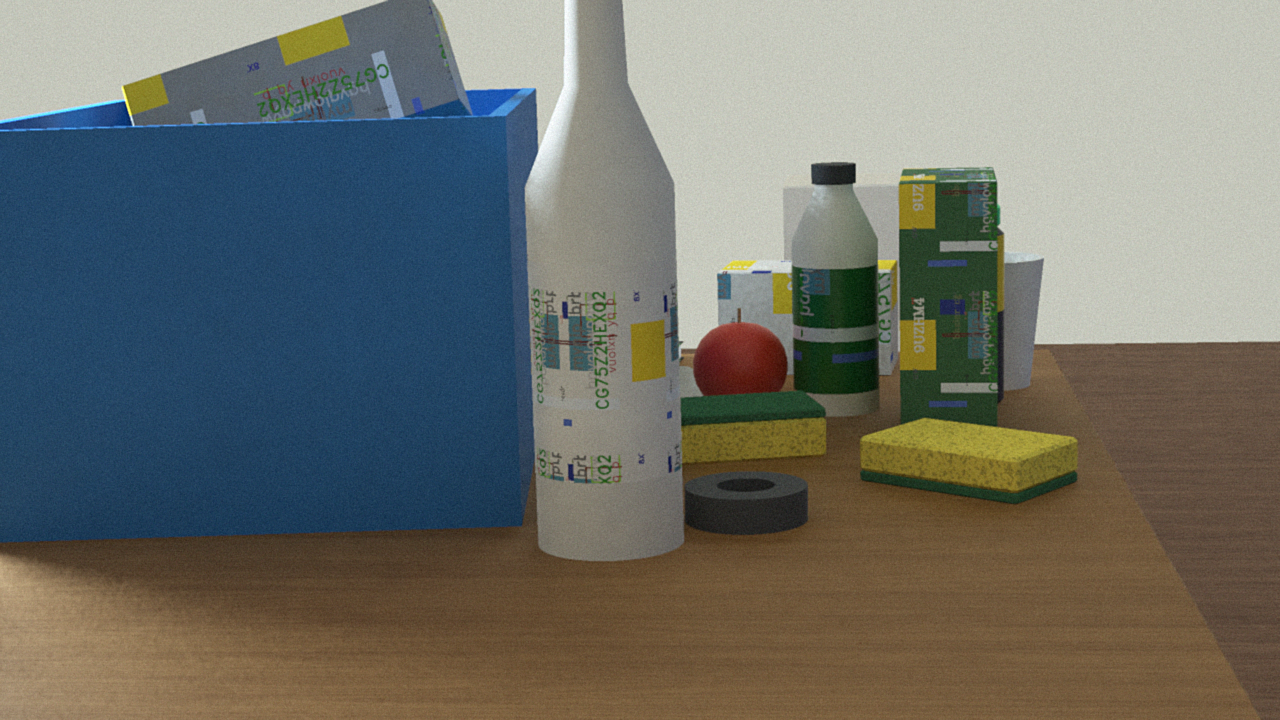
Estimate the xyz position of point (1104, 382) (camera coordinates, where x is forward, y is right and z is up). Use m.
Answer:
(5.227, 1.189, -0.058)

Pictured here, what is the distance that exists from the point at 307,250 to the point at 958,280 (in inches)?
15.89

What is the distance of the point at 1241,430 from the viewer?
460.4cm

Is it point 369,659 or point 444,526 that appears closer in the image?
point 369,659

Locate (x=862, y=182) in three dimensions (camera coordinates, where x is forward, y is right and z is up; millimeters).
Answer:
(3855, 420, 335)

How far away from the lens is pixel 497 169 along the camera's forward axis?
1068mm

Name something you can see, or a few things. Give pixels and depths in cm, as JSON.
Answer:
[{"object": "bottle", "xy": [836, 297], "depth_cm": 135.9}]

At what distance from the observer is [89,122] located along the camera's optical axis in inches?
53.01

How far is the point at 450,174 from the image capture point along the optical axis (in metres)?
1.068

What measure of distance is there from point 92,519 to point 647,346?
1.057 feet

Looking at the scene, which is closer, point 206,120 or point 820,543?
point 820,543

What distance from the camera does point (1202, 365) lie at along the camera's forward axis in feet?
17.800

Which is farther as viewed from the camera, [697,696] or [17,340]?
[17,340]

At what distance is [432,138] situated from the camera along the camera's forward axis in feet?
3.493

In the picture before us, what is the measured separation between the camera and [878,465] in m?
1.175

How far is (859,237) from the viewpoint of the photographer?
135.8 centimetres

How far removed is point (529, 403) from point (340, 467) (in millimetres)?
162

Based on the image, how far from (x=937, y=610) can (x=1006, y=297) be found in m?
0.539
